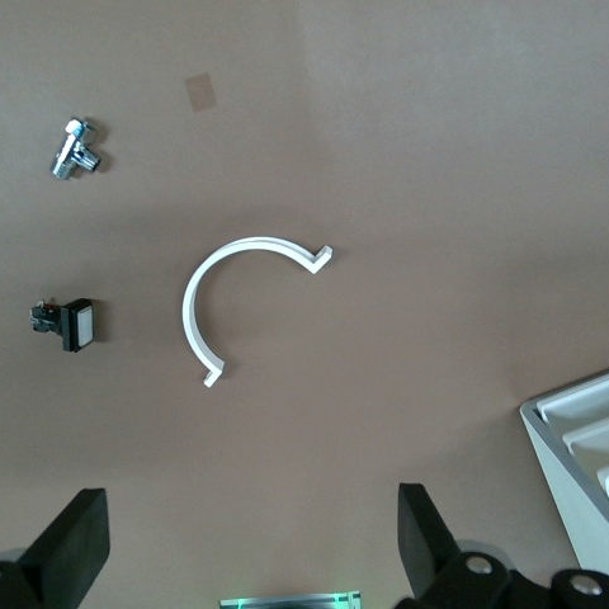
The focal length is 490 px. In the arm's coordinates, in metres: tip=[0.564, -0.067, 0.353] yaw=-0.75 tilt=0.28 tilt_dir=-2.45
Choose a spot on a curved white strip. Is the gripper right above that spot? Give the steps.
Curved white strip: pixel (270, 244)
Going straight down, the gripper lands at: (288, 249)
Error right in the image ≈ -0.017 m
Error up in the image ≈ 0.005 m
Image right, in the arm's axes = (cos(yaw), sin(yaw)) = (cos(-0.75), sin(-0.75)) = (0.732, -0.682)
Image up, in the arm's axes = (-sin(yaw), cos(yaw)) = (0.682, 0.732)
Move = error right × image right + error up × image up = -0.017 × (0.732, -0.682) + 0.005 × (0.682, 0.732) = (-0.009, 0.015) m
Goal = tip + move = (0.564, -0.067) + (-0.009, 0.015) = (0.555, -0.052) m
Length of the move = √((-0.009)² + 0.015²) = 0.017 m
Lined up (within 0.02 m)? 0.017 < 0.02, so yes
